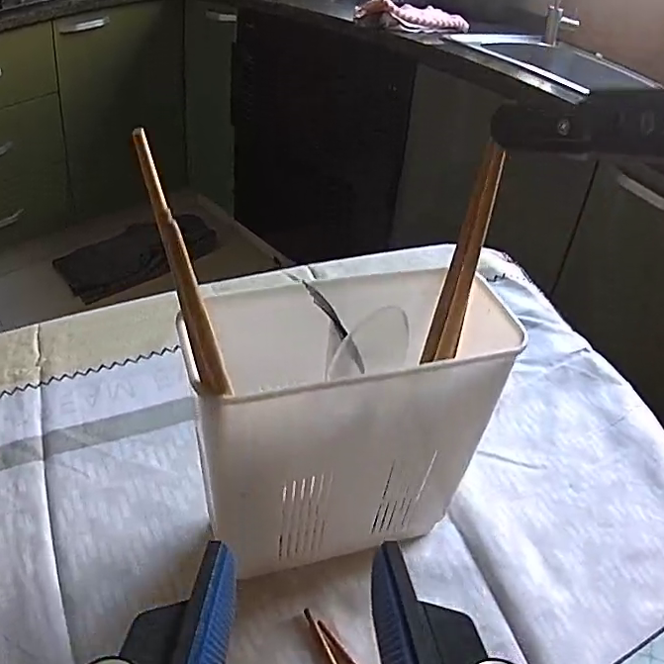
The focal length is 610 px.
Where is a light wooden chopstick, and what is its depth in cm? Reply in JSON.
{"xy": [198, 325], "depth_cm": 19.9}
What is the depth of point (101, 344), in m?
0.465
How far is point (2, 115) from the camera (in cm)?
135.3
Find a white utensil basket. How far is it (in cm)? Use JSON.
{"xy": [314, 467], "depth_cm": 26.8}
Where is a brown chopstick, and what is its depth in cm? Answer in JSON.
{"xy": [445, 330], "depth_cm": 28.4}
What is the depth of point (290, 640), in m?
0.316
